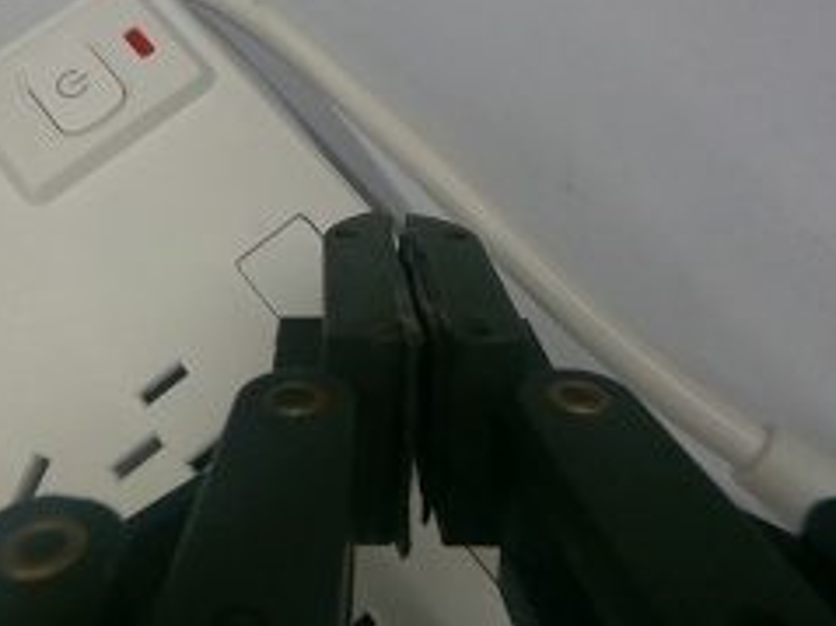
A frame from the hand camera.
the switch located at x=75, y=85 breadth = 0.01 meters.
